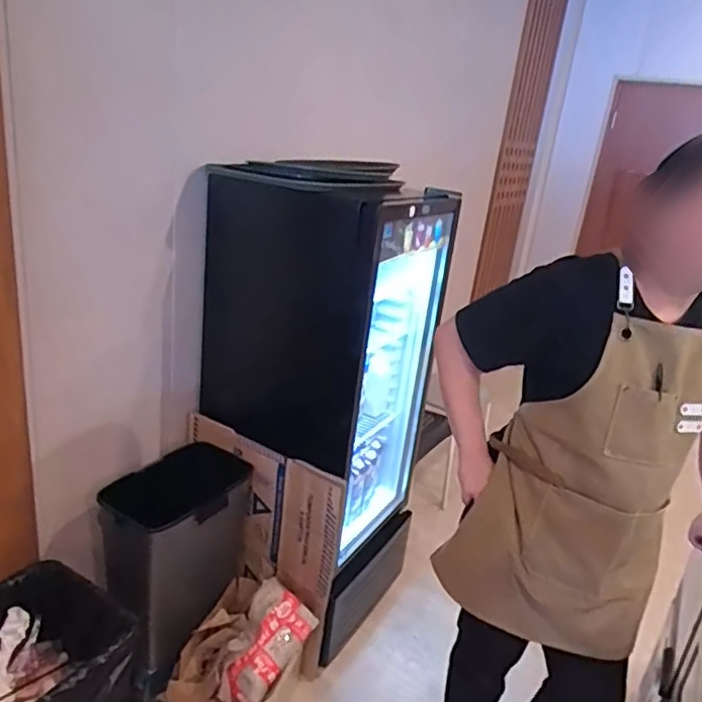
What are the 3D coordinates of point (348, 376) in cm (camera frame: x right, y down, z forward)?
(-0.7, 6.9, 160.1)

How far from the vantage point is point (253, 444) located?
1624 mm

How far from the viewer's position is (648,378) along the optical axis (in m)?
1.025

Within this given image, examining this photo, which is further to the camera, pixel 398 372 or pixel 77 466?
pixel 398 372

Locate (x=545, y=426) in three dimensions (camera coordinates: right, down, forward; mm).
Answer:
(363, 140, 1119)

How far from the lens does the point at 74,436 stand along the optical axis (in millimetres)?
1527

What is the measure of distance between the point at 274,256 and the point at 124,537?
764 mm

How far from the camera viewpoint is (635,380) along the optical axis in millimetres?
1026

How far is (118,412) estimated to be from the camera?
1581 mm

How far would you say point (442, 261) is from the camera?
183.0 centimetres

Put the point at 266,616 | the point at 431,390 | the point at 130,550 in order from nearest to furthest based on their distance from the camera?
1. the point at 130,550
2. the point at 266,616
3. the point at 431,390

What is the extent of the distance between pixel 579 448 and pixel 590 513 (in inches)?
4.59

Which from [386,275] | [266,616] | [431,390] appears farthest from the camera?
[431,390]

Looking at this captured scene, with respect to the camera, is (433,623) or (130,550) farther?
(433,623)

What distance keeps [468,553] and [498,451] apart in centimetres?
20.9

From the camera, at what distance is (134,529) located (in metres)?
1.390

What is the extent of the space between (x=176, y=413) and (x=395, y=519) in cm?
82.1

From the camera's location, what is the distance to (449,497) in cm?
264.0

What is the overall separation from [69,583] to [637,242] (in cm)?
132.9

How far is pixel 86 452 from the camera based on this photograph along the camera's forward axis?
1.553 metres

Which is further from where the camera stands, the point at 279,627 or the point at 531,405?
the point at 279,627

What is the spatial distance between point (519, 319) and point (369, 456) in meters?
0.940

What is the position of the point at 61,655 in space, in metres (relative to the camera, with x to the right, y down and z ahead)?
(-0.641, 0.674, 1.328)
